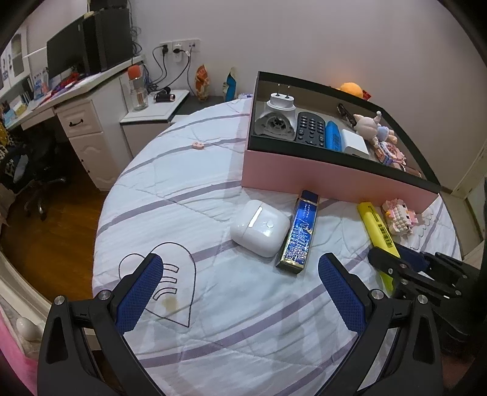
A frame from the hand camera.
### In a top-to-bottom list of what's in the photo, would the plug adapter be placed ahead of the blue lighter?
yes

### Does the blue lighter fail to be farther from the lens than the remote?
yes

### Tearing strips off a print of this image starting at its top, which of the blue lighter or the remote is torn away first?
the remote

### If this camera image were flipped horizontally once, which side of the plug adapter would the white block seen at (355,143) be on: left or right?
left

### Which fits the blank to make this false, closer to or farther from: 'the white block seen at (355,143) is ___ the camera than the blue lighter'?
closer to

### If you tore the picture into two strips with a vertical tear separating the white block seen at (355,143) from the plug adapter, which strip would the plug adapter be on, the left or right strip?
left

